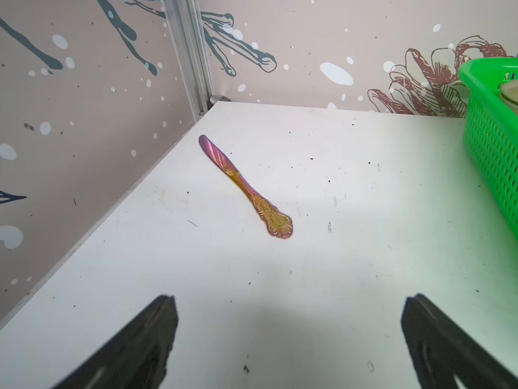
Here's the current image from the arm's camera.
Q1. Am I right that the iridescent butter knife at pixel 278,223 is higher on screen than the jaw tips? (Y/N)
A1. Y.

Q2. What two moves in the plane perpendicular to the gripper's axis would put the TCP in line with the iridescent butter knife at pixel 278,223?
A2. Left: 1.2 centimetres; down: 7.6 centimetres.

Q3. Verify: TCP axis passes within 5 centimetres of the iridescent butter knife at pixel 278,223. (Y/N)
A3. N.

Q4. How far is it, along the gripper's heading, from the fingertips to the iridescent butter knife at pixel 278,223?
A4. Around 13.7 centimetres.

